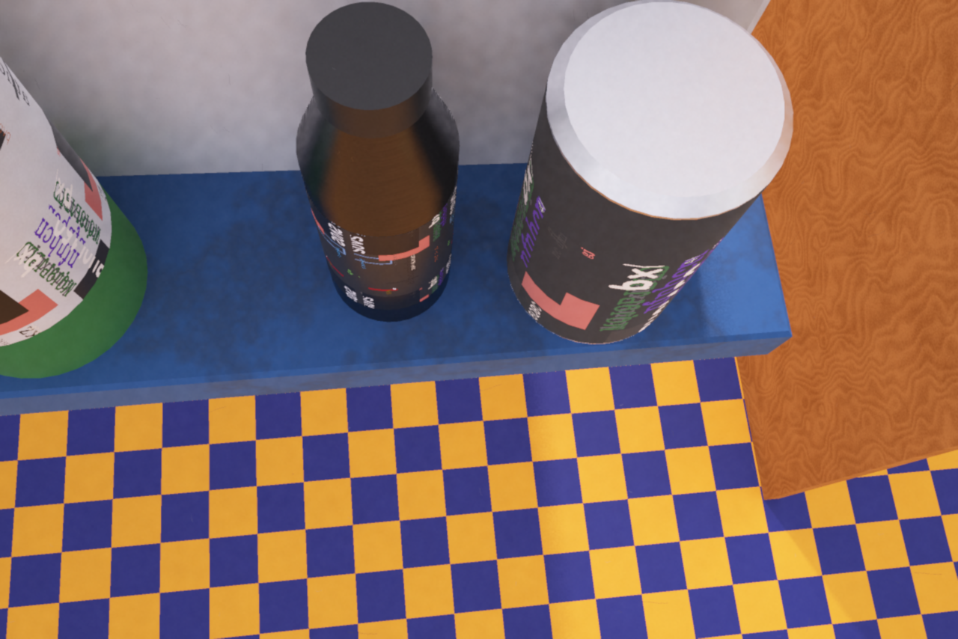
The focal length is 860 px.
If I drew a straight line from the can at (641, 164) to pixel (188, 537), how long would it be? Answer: ~941 mm
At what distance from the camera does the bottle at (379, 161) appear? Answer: ~221 mm
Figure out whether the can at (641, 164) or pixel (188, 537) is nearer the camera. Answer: The can at (641, 164)
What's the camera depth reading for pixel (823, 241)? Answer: ~876 mm
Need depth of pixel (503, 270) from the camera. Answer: ~336 mm
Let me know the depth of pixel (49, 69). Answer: ~271 mm
